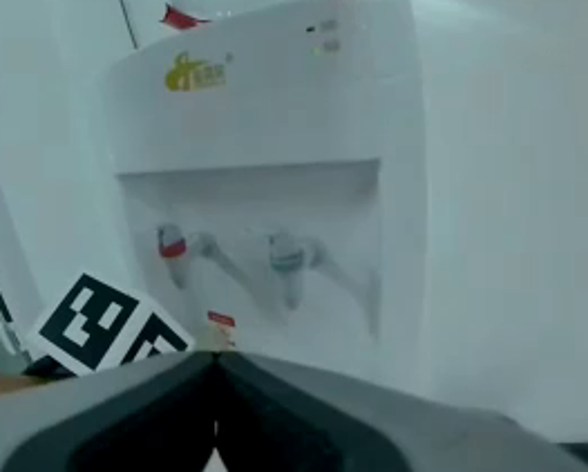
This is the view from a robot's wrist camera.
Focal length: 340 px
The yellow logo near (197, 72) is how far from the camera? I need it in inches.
around 8.7 inches
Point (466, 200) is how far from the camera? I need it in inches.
around 19.1 inches
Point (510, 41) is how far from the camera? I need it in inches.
around 14.8 inches
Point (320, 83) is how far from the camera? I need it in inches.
around 7.8 inches
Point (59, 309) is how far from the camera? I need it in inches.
around 7.3 inches
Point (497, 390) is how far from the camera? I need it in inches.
around 23.4 inches
